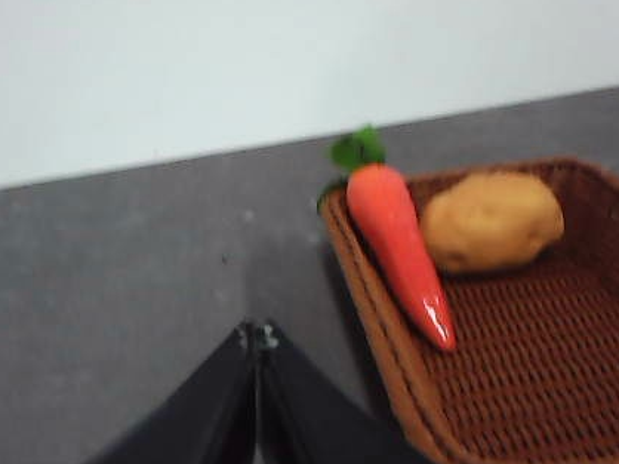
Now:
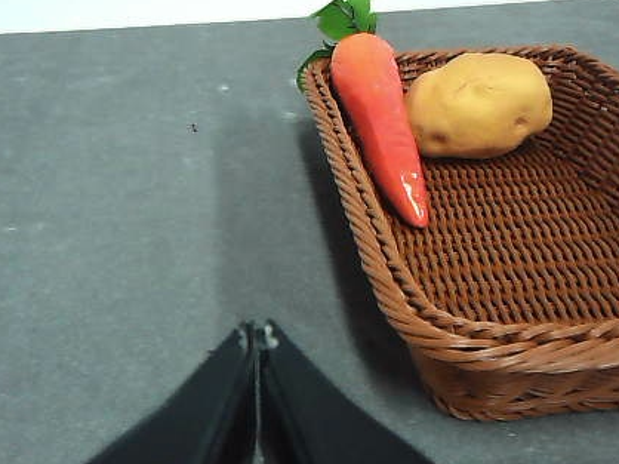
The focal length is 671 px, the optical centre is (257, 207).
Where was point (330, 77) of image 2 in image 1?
[347, 210]
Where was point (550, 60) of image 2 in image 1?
[555, 170]
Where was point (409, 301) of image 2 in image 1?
[439, 445]
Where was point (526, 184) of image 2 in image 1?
[547, 295]
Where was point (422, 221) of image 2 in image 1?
[449, 344]
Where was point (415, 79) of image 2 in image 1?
[427, 203]
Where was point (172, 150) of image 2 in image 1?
[204, 285]
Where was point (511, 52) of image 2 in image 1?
[517, 168]
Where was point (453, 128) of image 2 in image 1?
[469, 247]
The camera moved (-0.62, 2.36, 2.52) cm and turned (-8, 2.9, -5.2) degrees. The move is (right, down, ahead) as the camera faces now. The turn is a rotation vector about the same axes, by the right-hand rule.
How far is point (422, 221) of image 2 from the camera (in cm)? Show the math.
Match in image 1: (449, 344)
Lens distortion: small
Without the rotation = (449, 344) rotated by (8, -2.9, 5.2) degrees = (401, 262)
Parallax in y = 262 - 221 = 41 px
Pixels from centre = 262 - 207 = 55 px
Depth = (focal length * move down - pixels from centre * move ahead) / parallax = (671 * 2.36 - 55 * 2.52) / 41 = (1583.56 - 138.6) / 41 = 1444.96 / 41 = 35.2 cm
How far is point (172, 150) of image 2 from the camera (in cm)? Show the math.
Match in image 1: (204, 285)
Lens distortion: small
Without the rotation = (204, 285) rotated by (8, -2.9, 5.2) degrees = (167, 185)
Parallax in y = 185 - 150 = 35 px
Pixels from centre = 185 - 207 = -22 px
Depth = (focal length * move down - pixels from centre * move ahead) / parallax = (671 * 2.36 - (-22) * 2.52) / 35 = (1583.56 - (-55.44)) / 35 = 1639 / 35 = 46.8 cm
